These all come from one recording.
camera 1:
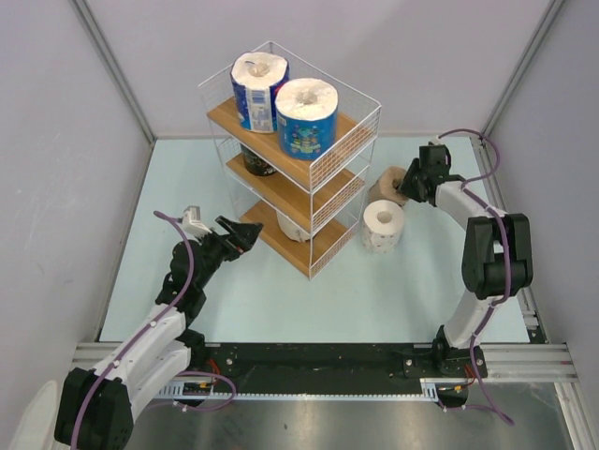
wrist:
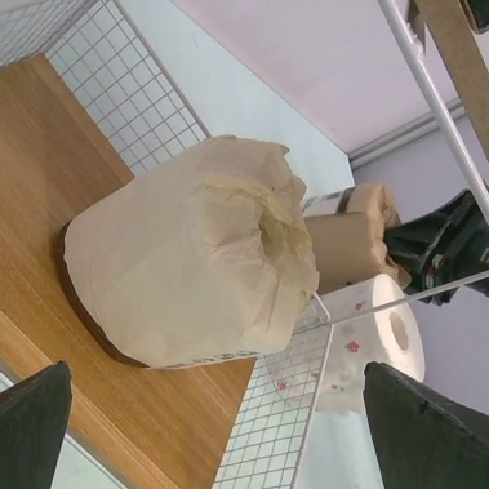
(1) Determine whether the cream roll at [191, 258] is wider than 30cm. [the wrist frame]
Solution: No
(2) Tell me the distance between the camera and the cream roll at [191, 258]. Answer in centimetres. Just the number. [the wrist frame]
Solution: 24.0
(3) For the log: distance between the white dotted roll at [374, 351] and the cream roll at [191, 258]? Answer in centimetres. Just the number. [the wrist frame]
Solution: 23.5
